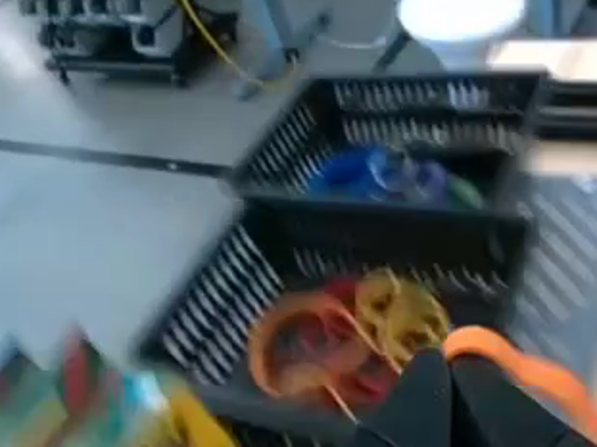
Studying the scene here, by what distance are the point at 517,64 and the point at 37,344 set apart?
1.762 metres

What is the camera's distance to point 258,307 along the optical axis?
330 mm

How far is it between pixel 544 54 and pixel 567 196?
0.406 metres

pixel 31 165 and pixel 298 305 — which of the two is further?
pixel 31 165

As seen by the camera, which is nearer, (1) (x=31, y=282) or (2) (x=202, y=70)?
(1) (x=31, y=282)

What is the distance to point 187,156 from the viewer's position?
251.8 centimetres

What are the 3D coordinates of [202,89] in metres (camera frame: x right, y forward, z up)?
(-0.409, 2.911, 0.590)

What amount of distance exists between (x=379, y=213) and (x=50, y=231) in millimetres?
2354

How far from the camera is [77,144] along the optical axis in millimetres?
2905

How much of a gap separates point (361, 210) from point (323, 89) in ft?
0.423

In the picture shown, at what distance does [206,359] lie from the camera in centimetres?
30.3

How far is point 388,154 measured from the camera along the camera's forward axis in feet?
1.199

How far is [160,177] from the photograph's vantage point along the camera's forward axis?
2.474 m

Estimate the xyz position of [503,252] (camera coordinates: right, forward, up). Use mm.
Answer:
(91, 266, -13)

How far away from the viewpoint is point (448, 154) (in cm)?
35.8

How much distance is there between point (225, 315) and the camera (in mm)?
313

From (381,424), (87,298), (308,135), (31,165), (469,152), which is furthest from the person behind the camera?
(31,165)

